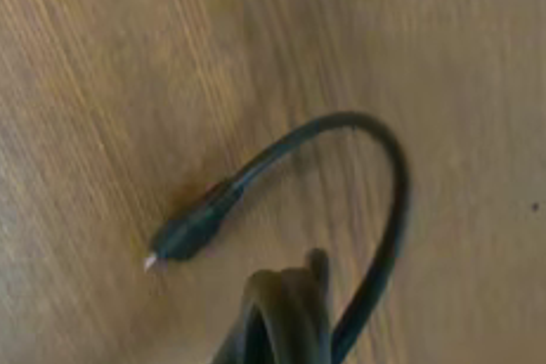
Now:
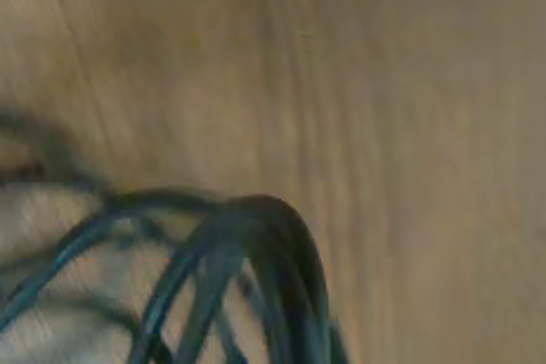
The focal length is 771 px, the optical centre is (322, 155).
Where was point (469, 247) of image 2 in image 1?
[465, 224]
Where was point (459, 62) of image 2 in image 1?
[439, 46]
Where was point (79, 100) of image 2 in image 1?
[79, 111]
